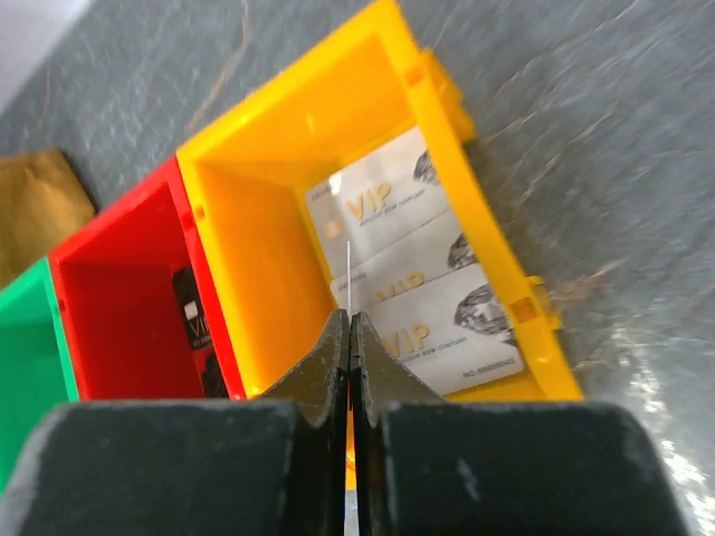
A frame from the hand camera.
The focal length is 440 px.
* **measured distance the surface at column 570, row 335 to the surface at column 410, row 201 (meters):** 0.098
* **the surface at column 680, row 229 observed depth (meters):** 0.179
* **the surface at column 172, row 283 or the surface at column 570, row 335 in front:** surface at column 570, row 335
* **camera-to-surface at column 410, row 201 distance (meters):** 0.221
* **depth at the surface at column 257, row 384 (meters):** 0.182
